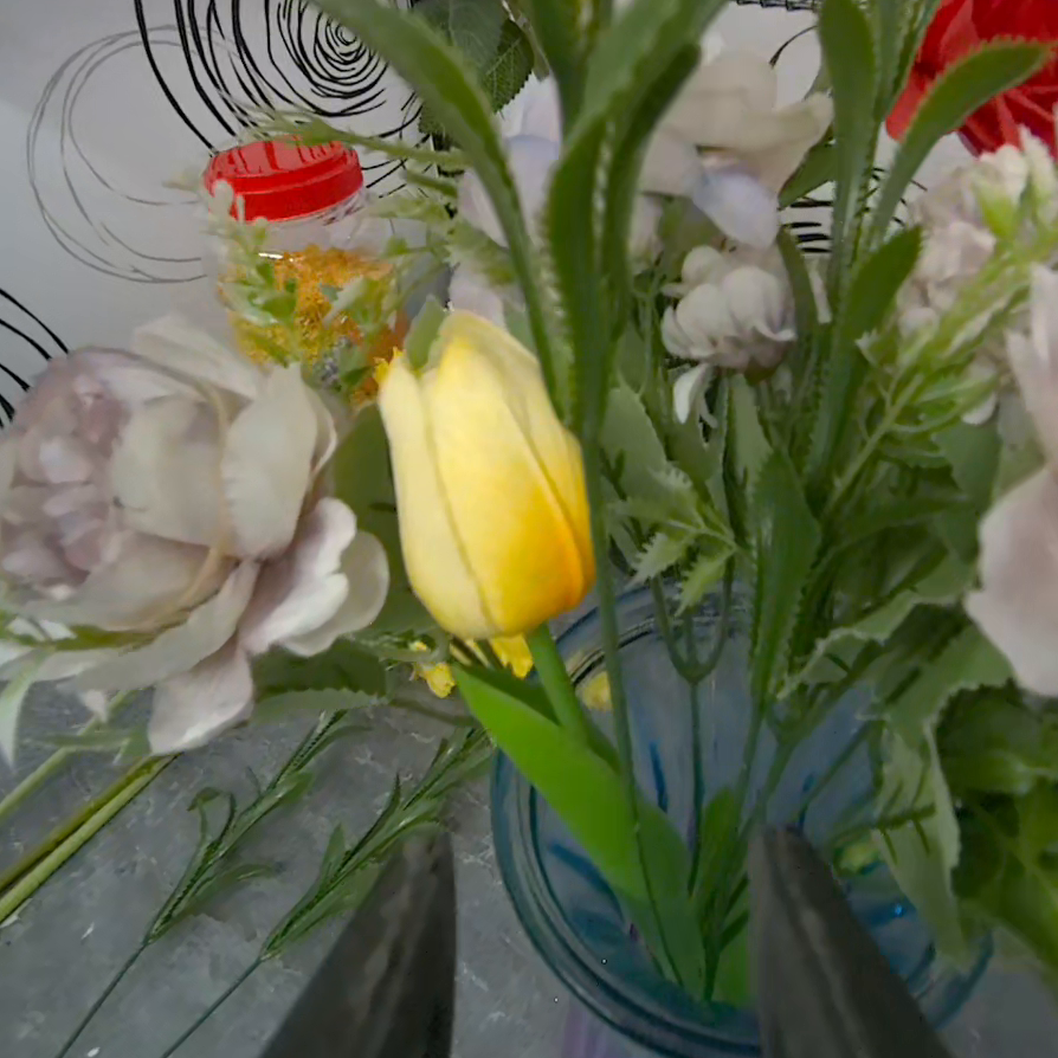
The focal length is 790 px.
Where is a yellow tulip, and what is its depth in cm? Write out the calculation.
Pixel: (491, 478)
Edges: (396, 488), (581, 458)
Span in pixels = sqrt((581 - 396)^2 + (488 - 458)^2) = 187 px
Physical span ≈ 2.6 cm
Depth = focal length * physical span / span in pixels = 790 * 2.6 / 187 = 11.0 cm
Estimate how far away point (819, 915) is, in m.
0.076
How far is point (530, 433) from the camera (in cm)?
11.3
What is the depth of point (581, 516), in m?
0.117
